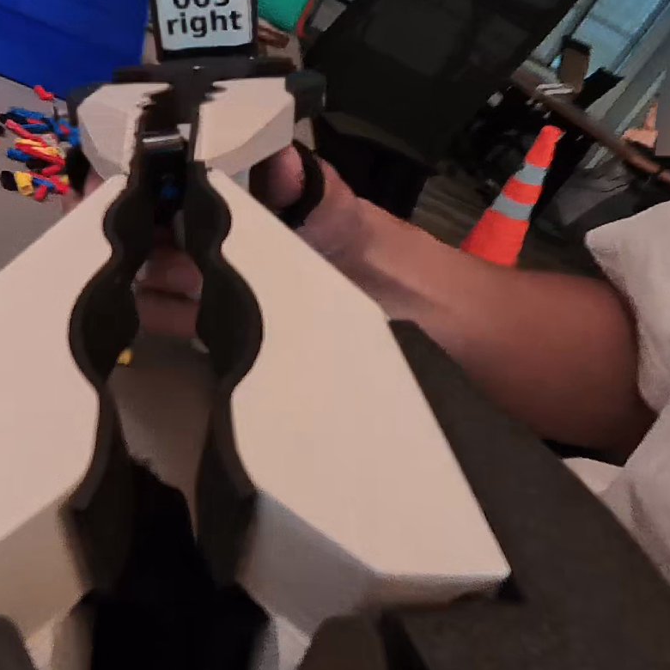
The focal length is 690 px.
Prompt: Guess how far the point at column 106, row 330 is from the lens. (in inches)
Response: It's about 3.8 inches away.

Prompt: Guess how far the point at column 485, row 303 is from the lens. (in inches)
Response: It's about 15.2 inches away.

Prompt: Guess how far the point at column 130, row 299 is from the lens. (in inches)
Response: It's about 4.2 inches away.

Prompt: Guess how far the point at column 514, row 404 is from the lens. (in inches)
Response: It's about 15.9 inches away.

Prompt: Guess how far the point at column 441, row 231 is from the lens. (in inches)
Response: It's about 138.9 inches away.

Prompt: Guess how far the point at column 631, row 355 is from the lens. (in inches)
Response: It's about 16.2 inches away.

